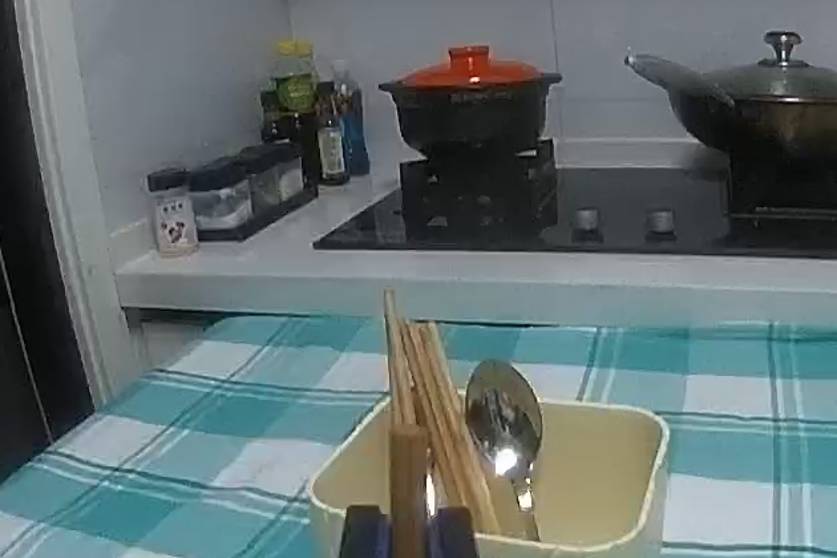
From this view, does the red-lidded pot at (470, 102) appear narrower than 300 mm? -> yes
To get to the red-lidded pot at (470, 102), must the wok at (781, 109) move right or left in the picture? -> left
